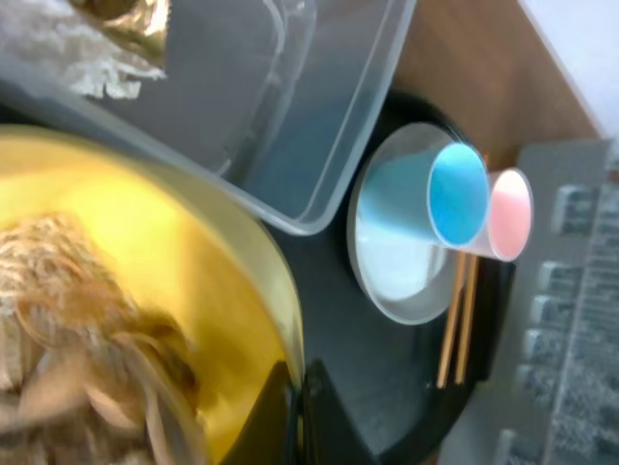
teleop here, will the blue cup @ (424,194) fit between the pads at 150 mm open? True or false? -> True
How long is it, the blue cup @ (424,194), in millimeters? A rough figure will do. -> 98 mm
